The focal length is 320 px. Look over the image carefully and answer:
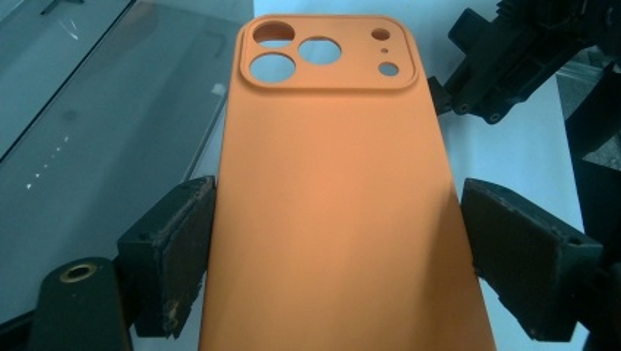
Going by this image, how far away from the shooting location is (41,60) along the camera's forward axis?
201 mm

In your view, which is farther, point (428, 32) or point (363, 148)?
point (428, 32)

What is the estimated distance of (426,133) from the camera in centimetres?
9.5

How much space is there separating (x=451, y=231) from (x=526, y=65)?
116 millimetres

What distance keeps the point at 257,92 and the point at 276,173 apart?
2.9cm

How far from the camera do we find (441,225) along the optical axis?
0.081 m

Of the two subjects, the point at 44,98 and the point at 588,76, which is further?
the point at 588,76

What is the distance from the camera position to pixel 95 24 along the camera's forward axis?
0.220 meters

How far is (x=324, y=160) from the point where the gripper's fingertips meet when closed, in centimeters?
2.8

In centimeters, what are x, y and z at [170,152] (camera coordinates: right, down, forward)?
(-7.8, -1.2, 17.9)

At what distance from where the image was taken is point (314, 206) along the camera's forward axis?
8.1 cm

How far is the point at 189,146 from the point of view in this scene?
18.2 cm

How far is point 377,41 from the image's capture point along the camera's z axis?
0.363 ft

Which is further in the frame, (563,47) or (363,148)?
(563,47)

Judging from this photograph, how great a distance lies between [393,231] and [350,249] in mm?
12

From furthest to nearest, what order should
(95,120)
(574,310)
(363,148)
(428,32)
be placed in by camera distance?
(428,32), (95,120), (363,148), (574,310)

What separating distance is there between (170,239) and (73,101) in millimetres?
179

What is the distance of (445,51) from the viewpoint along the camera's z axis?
0.244 meters

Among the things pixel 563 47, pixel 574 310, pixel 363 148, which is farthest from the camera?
pixel 563 47

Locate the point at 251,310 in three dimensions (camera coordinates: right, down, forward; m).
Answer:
(-0.012, 0.029, 0.068)

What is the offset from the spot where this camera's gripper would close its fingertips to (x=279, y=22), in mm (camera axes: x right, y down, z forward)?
(-22, -63, 4)

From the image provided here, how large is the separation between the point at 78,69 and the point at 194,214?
0.192 meters

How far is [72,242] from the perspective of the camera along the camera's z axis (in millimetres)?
152

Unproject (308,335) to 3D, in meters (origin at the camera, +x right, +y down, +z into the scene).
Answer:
(0.000, 0.034, 0.066)

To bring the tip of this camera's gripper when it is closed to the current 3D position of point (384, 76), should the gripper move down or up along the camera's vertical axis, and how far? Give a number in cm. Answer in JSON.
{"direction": "up", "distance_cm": 3.8}

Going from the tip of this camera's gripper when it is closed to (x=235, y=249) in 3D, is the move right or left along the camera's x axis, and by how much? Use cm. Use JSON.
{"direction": "left", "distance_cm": 2.8}
